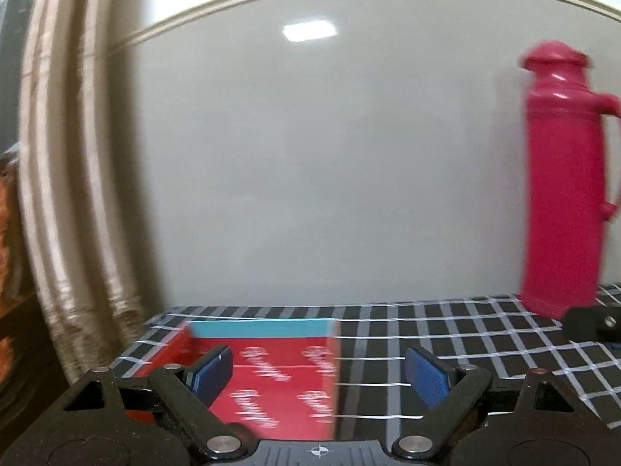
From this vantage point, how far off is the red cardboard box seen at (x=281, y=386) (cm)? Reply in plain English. Looking through the camera, the red cardboard box seen at (x=281, y=386) is about 31.3cm away.
